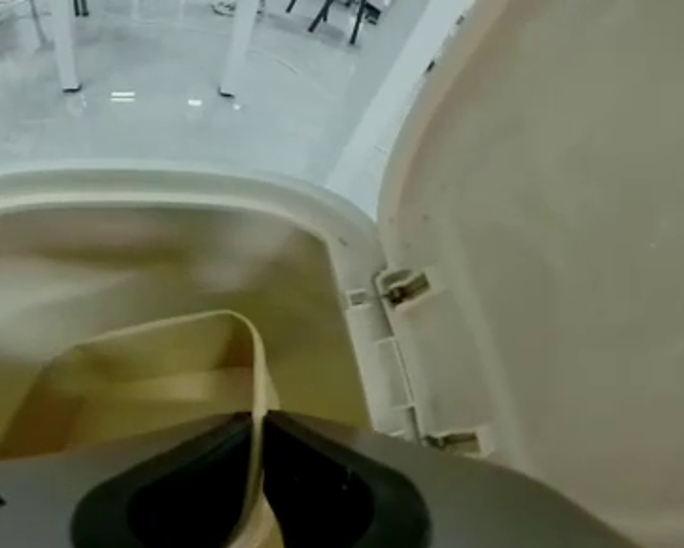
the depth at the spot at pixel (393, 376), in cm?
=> Roughly 12 cm.
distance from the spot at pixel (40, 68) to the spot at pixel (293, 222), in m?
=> Roughly 1.24 m.
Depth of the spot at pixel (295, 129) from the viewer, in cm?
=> Roughly 87 cm.
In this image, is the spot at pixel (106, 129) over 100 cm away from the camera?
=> No.
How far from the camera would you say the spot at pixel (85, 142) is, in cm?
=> Roughly 48 cm.
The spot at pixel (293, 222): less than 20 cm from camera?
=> Yes.
